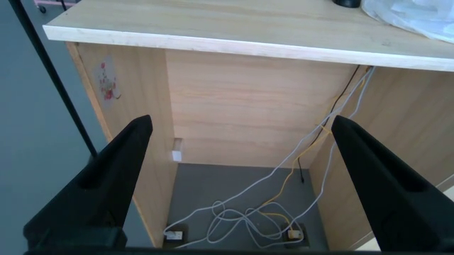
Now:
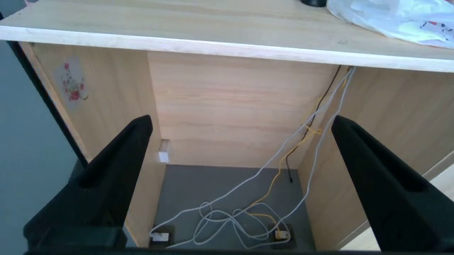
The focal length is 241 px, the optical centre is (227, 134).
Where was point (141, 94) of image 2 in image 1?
[160, 93]
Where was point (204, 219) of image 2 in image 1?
[217, 218]
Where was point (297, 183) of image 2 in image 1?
[308, 183]
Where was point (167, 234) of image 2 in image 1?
[180, 233]
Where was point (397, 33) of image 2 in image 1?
[441, 35]
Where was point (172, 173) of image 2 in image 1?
[184, 172]
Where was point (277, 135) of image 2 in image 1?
[291, 135]
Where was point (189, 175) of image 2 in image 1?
[201, 174]
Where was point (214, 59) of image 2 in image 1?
[232, 58]
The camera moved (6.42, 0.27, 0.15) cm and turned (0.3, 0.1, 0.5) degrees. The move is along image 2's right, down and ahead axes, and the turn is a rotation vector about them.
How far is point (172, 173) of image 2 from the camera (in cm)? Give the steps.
Match in image 1: (184, 172)
Lens distortion: small
Without the rotation = (184, 172) rotated by (-0.3, -0.1, -0.5) degrees = (184, 174)
Parallax in x = 184 − 172 = 12 px
Pixels from centre = 184 − 227 = -43 px
Depth = (focal length × move right − pixels from centre × move ahead) / parallax = (241 × 6.42 − (-43) × 0.15) / 12 = (1547.22 − (-6.45)) / 12 = 1553.67 / 12 = 129.5 cm
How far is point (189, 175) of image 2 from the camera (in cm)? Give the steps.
Match in image 1: (201, 174)
Lens distortion: small
Without the rotation = (201, 174) rotated by (-0.3, -0.1, -0.5) degrees = (201, 176)
Parallax in x = 201 − 189 = 12 px
Pixels from centre = 201 − 227 = -26 px
Depth = (focal length × move right − pixels from centre × move ahead) / parallax = (241 × 6.42 − (-26) × 0.15) / 12 = (1547.22 − (-3.9)) / 12 = 1551.12 / 12 = 129.3 cm
